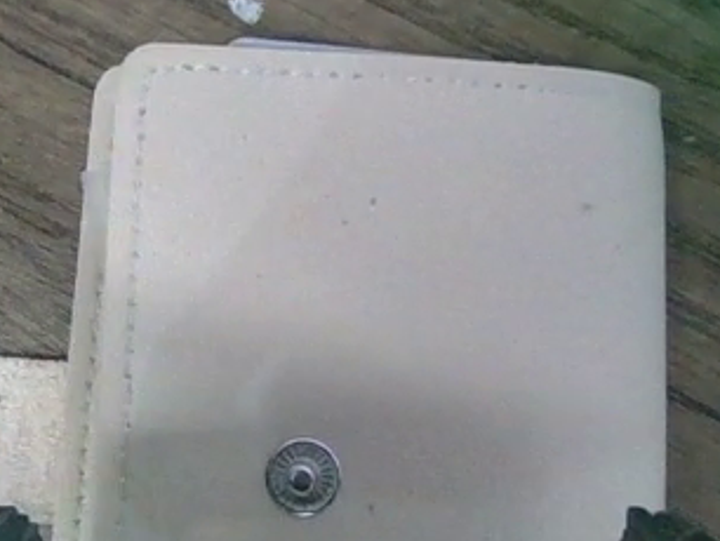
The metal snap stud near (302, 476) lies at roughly 11.1 centimeters from the camera.
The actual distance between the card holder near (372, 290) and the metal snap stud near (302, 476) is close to 2.4 centimeters.
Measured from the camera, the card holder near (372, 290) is 11.5 centimeters away.
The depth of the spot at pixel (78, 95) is 13.0 centimeters.
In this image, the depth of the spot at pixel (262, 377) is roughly 11.2 centimeters.
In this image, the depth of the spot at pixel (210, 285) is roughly 11.3 centimeters.
